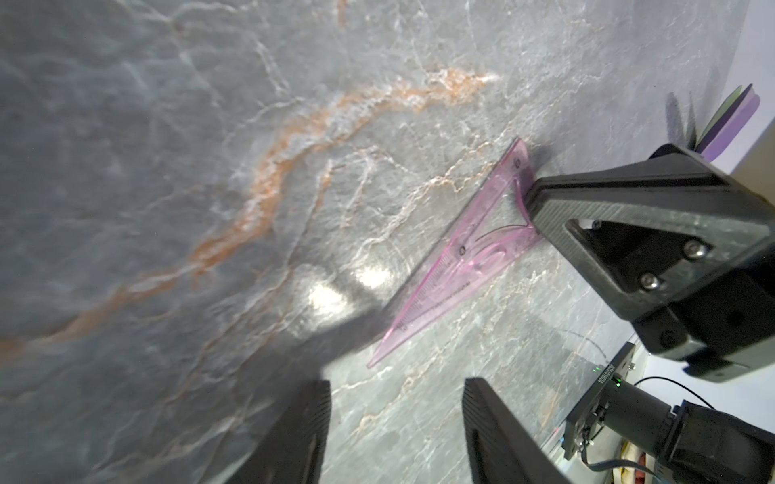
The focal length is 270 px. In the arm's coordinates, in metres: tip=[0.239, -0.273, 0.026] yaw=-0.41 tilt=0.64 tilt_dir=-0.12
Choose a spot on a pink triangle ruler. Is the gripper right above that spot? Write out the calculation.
Pink triangle ruler: pixel (477, 254)
Where the gripper would land: (367, 365)
Offset right in the image ≈ 0.062 m
Offset up in the image ≈ 0.030 m
Image right, in the arm's axes = (cos(yaw), sin(yaw)) = (cos(-0.41), sin(-0.41)) = (0.917, -0.399)
Image up, in the arm's axes = (-sin(yaw), cos(yaw)) = (0.399, 0.917)
Move = offset right * image right + offset up * image up = 0.062 * (0.917, -0.399) + 0.030 * (0.399, 0.917) = (0.069, 0.003) m
New position = tip + move = (0.239, -0.273) + (0.069, 0.003) = (0.308, -0.270) m
Distance to move = sqrt(0.069^2 + 0.003^2) = 0.069 m
Lined up (within 0.02 m)? 0.069 >= 0.02, so no
